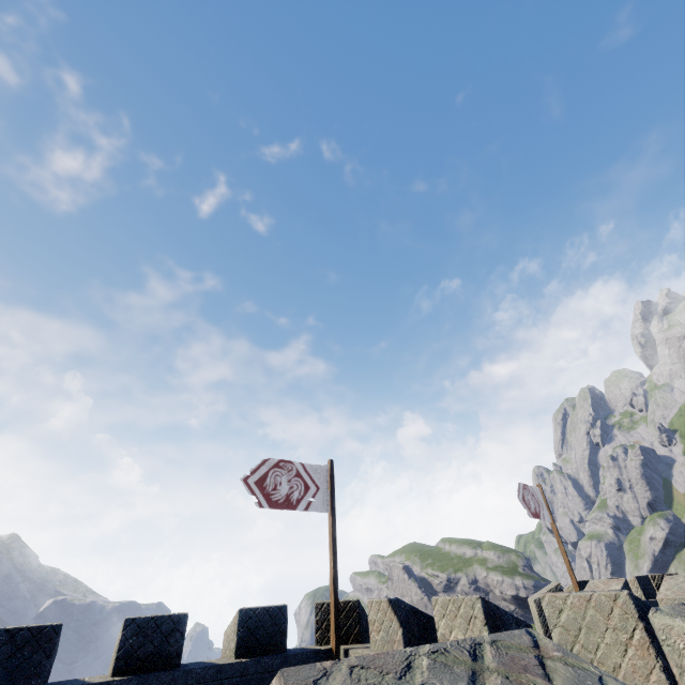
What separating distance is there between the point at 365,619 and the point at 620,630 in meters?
7.60

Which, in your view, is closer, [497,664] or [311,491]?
[497,664]

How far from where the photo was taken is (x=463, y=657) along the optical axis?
1347mm

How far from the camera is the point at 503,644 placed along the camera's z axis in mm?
1484

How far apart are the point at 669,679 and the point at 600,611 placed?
0.78 metres

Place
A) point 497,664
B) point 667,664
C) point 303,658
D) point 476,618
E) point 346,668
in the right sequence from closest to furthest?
point 346,668 < point 497,664 < point 667,664 < point 476,618 < point 303,658

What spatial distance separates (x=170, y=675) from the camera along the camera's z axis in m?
7.37

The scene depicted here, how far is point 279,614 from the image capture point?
913 centimetres

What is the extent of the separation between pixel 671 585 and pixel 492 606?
9533 mm

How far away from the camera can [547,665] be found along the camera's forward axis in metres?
1.38

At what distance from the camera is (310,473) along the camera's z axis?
1088 centimetres

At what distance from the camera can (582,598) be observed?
193 inches

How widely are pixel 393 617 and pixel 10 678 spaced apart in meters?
7.65

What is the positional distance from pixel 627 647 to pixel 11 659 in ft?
34.7

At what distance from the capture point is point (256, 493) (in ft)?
31.7

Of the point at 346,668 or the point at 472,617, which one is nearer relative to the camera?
the point at 346,668

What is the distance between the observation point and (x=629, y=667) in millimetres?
4301

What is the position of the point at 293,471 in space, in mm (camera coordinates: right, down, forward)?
(-1507, 3992, 10602)

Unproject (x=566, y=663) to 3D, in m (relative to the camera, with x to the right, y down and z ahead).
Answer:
(0.93, 1.33, 1.42)

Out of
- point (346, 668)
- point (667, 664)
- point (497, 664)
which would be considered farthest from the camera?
point (667, 664)

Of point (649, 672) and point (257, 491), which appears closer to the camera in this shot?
point (649, 672)

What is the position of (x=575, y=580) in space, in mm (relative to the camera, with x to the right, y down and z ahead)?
(9494, 9713, 13969)

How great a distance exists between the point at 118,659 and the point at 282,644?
3701 mm
